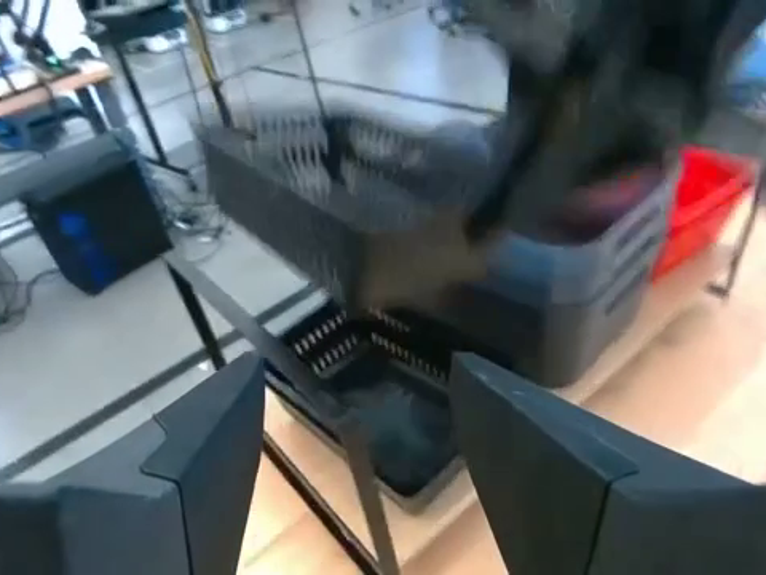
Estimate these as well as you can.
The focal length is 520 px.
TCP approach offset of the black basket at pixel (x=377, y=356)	29.7 cm.
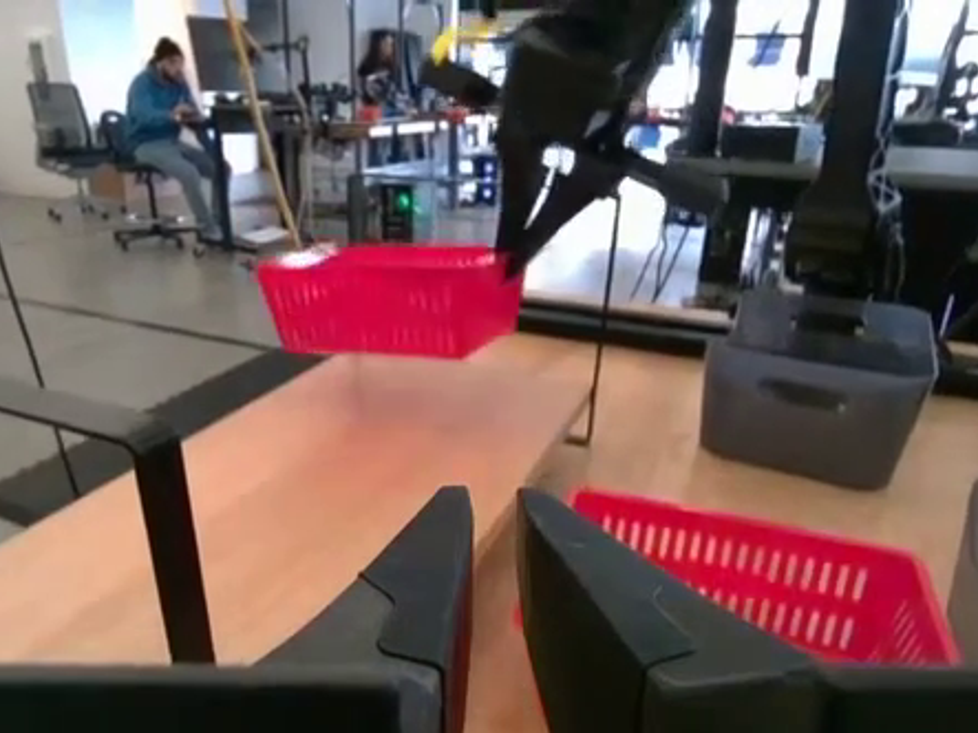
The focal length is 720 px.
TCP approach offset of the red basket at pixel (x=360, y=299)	34.2 cm.
